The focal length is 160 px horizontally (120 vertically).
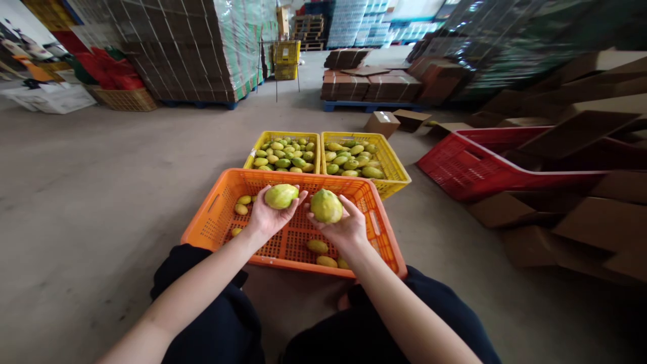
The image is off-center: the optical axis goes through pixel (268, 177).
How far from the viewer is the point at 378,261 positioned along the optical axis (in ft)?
0.795

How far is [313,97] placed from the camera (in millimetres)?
2025

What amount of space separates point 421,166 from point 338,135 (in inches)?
27.51

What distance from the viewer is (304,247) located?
2.326 feet

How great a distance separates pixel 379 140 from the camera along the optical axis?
953mm

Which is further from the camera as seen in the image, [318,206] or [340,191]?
[340,191]

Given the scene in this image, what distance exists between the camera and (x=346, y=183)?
2.150ft

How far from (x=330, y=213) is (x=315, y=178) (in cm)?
40.4

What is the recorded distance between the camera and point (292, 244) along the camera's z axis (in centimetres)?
71.7

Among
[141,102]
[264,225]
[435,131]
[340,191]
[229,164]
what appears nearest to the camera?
[264,225]

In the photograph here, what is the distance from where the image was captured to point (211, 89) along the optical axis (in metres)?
1.676

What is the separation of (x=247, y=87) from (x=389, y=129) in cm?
165.3

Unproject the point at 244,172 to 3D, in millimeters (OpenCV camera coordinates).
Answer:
(-104, -31, 695)

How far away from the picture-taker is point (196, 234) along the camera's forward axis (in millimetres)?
520

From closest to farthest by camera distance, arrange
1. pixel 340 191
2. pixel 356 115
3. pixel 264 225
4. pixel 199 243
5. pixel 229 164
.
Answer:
pixel 264 225 < pixel 199 243 < pixel 340 191 < pixel 229 164 < pixel 356 115

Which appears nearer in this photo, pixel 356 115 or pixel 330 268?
pixel 330 268

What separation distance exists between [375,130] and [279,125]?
0.824 metres

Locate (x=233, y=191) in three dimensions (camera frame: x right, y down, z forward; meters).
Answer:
(-0.168, 0.085, 0.777)

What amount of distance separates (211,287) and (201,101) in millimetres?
2240

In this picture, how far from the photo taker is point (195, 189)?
0.988 meters

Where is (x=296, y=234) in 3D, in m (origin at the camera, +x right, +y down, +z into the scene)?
(0.136, 0.348, 0.749)

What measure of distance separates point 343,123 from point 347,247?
1.672 metres

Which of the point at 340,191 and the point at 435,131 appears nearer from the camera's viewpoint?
the point at 340,191
